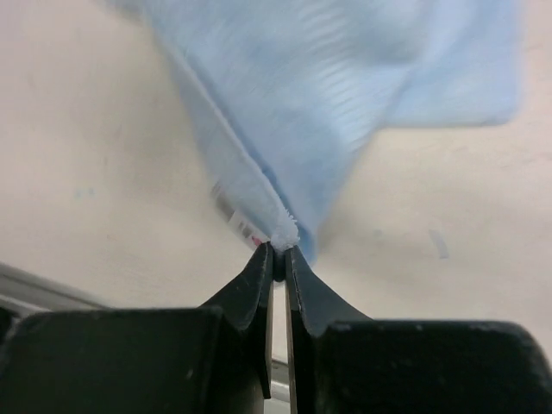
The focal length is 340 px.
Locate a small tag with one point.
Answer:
(237,220)

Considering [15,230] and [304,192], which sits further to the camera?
[15,230]

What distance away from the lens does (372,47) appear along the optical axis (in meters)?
0.227

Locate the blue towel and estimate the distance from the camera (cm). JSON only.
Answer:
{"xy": [328, 103], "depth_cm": 23.6}

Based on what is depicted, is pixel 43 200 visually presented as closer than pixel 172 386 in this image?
No

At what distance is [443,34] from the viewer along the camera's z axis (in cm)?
21.5

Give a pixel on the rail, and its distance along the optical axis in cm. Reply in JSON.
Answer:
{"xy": [34, 289], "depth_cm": 28.6}

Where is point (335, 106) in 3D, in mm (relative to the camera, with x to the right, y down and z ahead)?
(36, -74, 236)

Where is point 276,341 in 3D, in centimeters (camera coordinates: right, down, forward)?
(-0.5, 10.7, 27.9)

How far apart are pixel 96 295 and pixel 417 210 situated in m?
0.266

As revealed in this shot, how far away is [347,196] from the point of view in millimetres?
243

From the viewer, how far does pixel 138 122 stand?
0.789 feet

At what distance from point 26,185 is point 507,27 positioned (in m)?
0.355

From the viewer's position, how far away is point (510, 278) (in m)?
0.249

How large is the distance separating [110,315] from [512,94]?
10.22 inches

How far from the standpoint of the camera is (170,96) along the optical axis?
234 mm

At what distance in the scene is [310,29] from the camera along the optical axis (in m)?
0.230

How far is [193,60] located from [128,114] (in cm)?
6.0

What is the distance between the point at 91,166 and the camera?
0.253 m

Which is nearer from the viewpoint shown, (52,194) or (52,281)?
(52,194)
